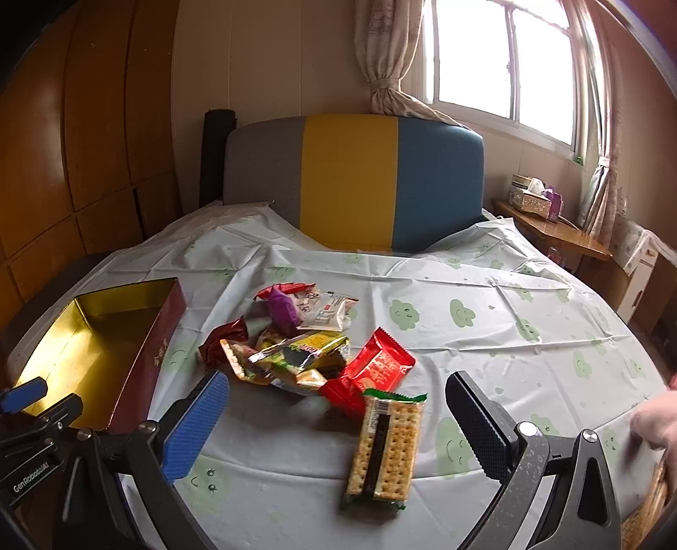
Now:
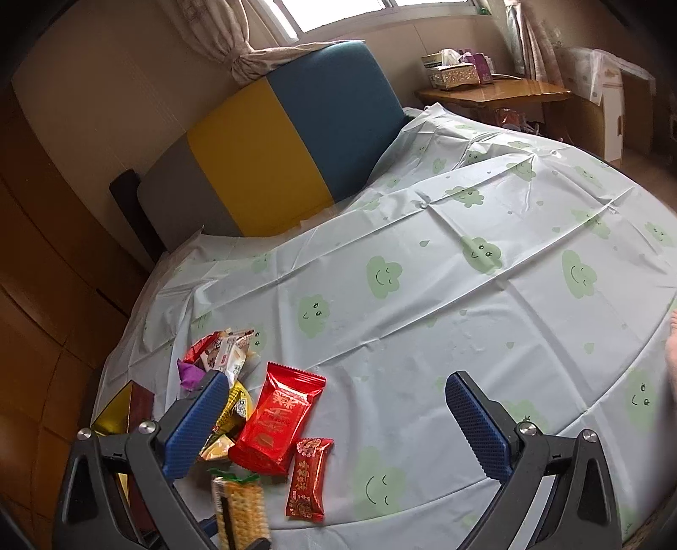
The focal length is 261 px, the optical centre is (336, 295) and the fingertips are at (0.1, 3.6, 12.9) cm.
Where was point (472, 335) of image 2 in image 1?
[517, 371]
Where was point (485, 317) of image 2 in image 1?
[525, 365]
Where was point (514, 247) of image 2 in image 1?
[547, 335]
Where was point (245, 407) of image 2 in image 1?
[348, 353]
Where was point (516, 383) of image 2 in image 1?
[541, 405]
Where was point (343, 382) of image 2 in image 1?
[429, 368]
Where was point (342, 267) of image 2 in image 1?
[430, 294]
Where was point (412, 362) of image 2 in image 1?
[479, 372]
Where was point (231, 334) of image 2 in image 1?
[333, 293]
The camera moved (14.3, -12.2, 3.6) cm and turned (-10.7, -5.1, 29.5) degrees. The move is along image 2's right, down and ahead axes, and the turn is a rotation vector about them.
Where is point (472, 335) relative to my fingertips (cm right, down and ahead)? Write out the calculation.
In image 1: (517, 371)
Lens distortion: too large to triangulate
Depth ≈ 21.5 cm
Right of the camera ≈ 12.5 cm
Down from the camera ≈ 3.7 cm
From the fingertips = (right, down, depth) - fingertips = (12.5, 3.7, 21.5) - (0.1, 3.6, 12.9) = (12.4, 0.1, 8.6) cm
Between the fingers? no
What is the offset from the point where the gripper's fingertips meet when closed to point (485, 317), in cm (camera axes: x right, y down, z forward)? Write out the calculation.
In image 1: (525, 365)
Lens distortion: too large to triangulate
Depth ≈ 21.9 cm
Right of the camera ≈ 14.2 cm
Down from the camera ≈ 2.1 cm
From the fingertips = (right, down, depth) - fingertips = (14.2, 2.1, 21.9) - (0.1, 3.6, 12.9) = (14.1, -1.5, 9.0) cm
Between the fingers? no
